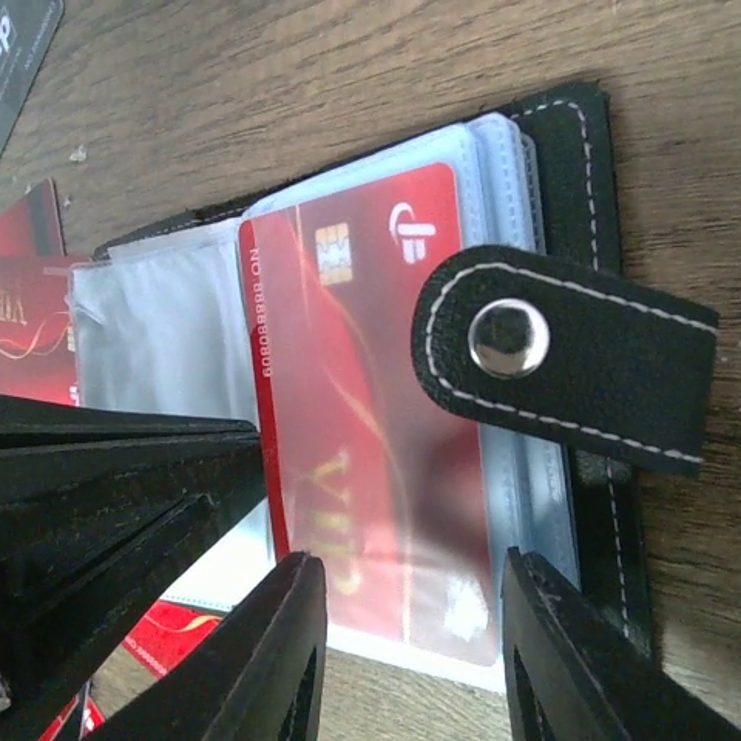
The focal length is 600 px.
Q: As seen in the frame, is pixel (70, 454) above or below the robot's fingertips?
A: above
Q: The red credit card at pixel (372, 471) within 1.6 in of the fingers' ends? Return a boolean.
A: true
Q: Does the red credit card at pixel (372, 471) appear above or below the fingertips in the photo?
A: above
